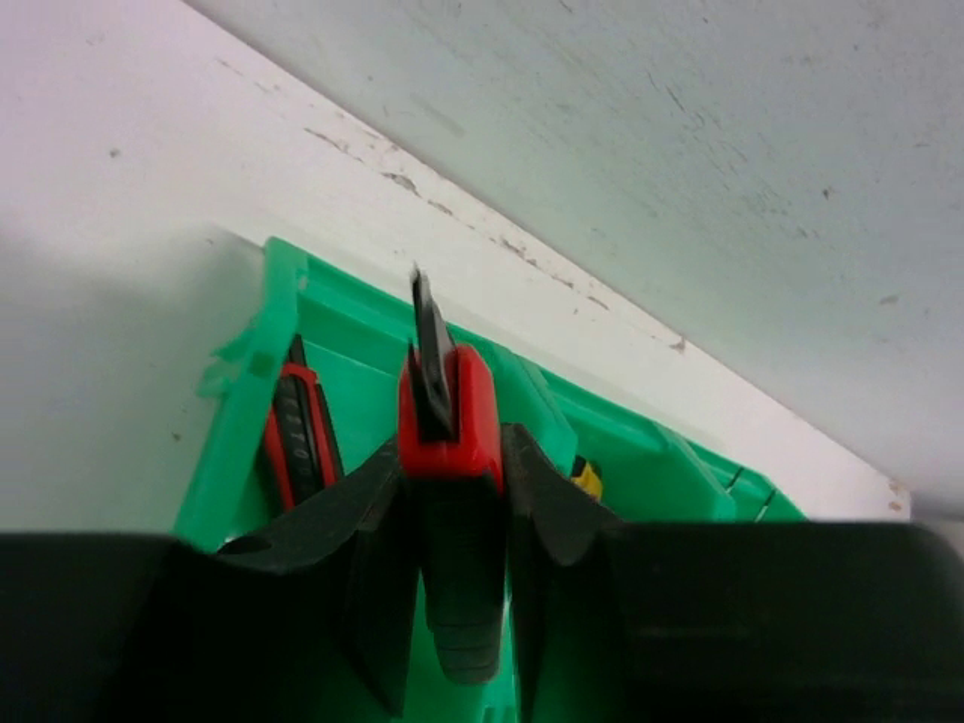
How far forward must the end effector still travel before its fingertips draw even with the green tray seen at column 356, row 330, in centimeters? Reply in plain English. It's 7.7 cm.
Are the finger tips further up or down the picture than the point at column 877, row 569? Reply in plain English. In the picture, the finger tips appear further up.
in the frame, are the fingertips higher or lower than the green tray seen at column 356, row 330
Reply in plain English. In the frame, the fingertips appear lower than the green tray seen at column 356, row 330.
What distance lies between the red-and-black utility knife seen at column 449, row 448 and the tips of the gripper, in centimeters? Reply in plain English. 5.2 cm away.
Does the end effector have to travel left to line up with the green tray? Yes.
